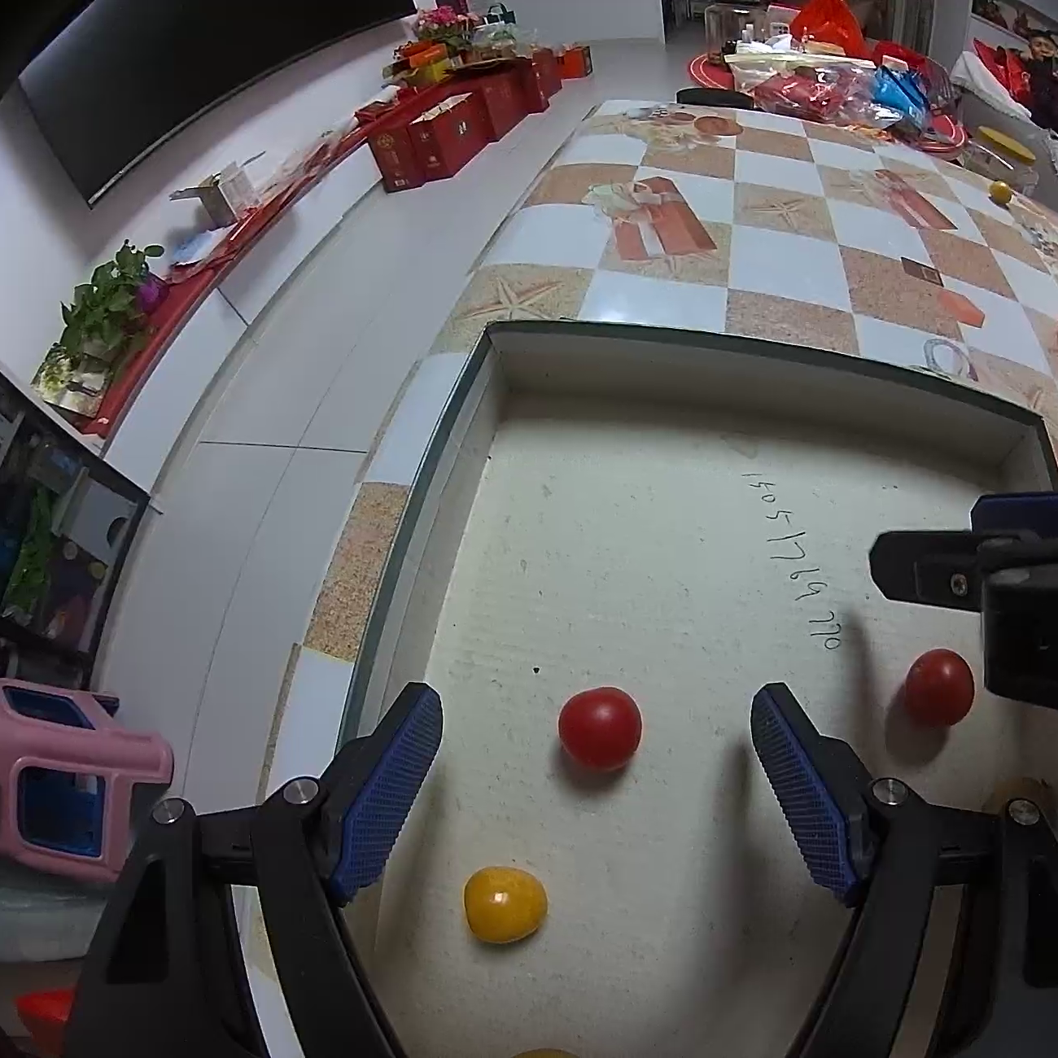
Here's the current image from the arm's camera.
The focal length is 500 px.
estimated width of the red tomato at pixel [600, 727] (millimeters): 21
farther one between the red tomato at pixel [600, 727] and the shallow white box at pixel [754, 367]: shallow white box
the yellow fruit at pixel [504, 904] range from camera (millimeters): 103
